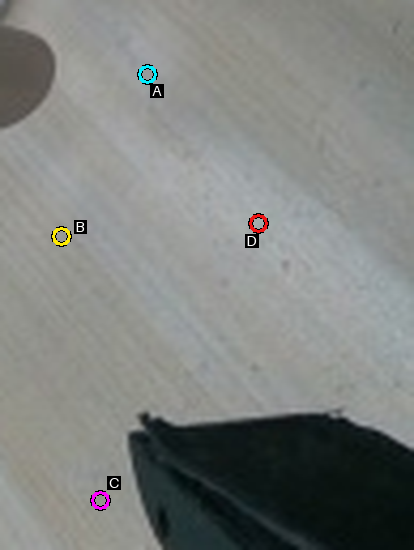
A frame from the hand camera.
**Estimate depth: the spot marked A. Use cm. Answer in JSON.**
{"result_cm": 15.7}

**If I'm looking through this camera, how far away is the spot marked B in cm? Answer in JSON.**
{"result_cm": 16.9}

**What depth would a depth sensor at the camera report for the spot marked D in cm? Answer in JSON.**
{"result_cm": 14.9}

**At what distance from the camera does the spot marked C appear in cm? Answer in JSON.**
{"result_cm": 16.8}

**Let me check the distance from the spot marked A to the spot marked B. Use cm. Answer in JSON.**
{"result_cm": 3.4}

